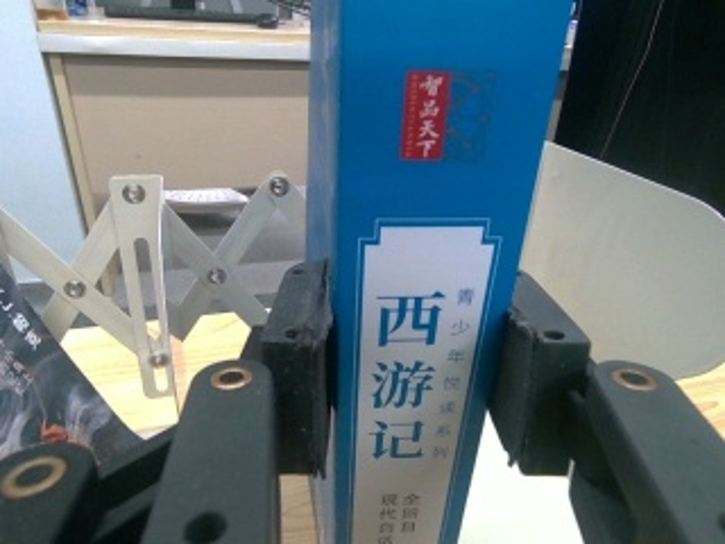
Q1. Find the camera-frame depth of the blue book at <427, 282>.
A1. 79 mm

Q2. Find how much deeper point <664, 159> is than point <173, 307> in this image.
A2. 1065 mm

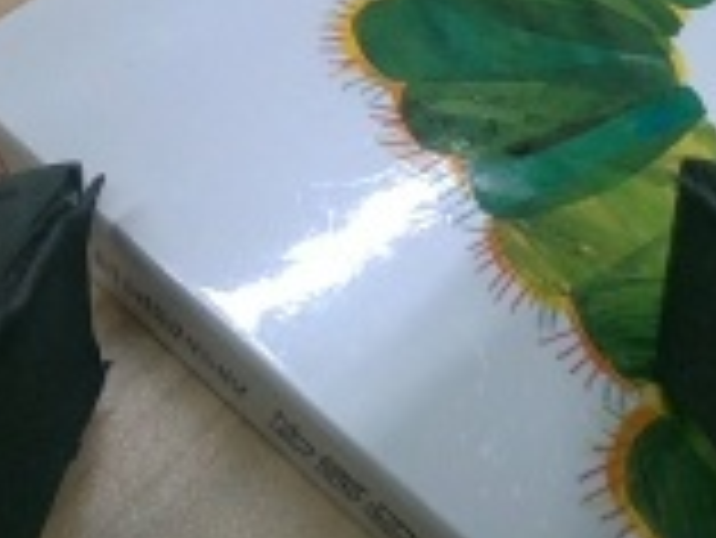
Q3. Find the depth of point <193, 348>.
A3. 106 mm

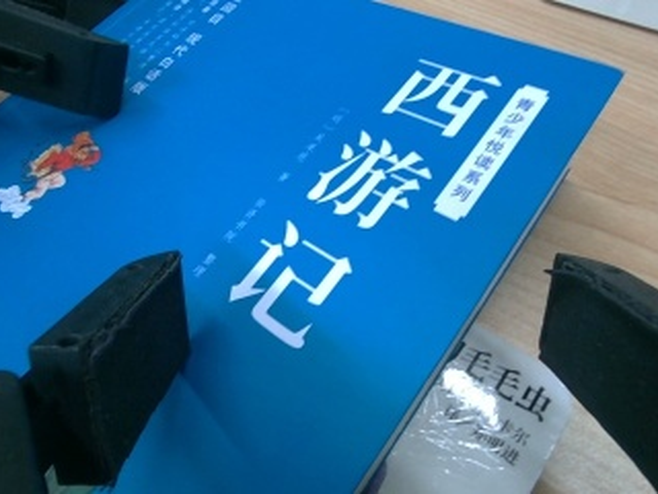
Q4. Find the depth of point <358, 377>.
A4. 90 mm

